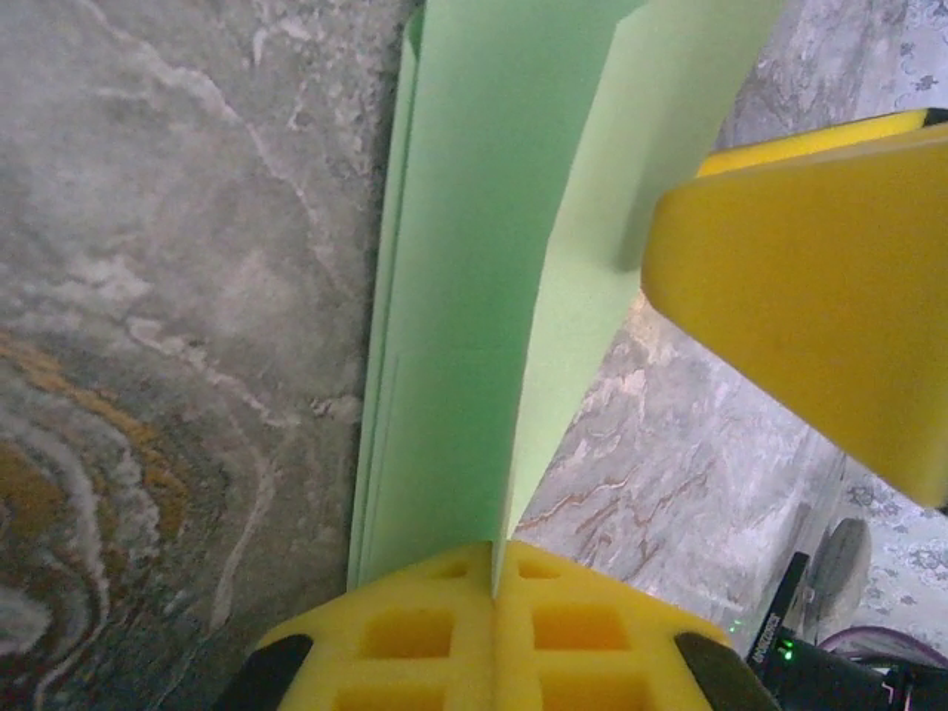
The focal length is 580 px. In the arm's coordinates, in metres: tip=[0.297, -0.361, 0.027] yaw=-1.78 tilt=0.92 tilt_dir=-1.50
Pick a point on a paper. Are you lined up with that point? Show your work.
Paper: pixel (474, 296)
Where the gripper would land if lowered straight down: (444, 554)
Gap right in the picture: about -0.003 m
Gap up in the picture: about 0.045 m
Picture right, in the arm's axes = (cos(yaw), sin(yaw)) = (cos(-1.78), sin(-1.78)) = (-0.208, -0.978)
Picture up, in the arm's axes = (-sin(yaw), cos(yaw)) = (0.978, -0.208)
Move = gap right * picture right + gap up * picture up = -0.003 * (-0.208, -0.978) + 0.045 * (0.978, -0.208) = (0.045, -0.006) m
Target = tip + move = (0.297, -0.361) + (0.045, -0.006) = (0.342, -0.367) m
Distance to move = sqrt(0.045^2 + (-0.006)^2) = 0.045 m
Lined up (within 0.02 m)? 0.045 >= 0.02, so no
